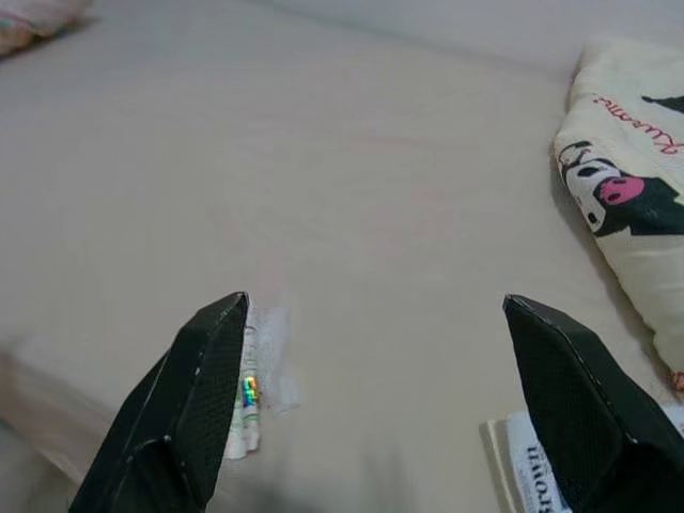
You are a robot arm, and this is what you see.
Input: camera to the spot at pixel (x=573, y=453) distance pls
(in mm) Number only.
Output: 78
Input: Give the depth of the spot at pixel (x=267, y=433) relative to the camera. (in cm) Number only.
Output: 34.1
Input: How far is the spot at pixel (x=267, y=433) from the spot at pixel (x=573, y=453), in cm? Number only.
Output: 30.1
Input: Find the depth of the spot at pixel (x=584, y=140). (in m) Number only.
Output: 0.562
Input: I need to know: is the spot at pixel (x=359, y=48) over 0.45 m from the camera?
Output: Yep.
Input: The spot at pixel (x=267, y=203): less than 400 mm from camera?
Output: Nope.
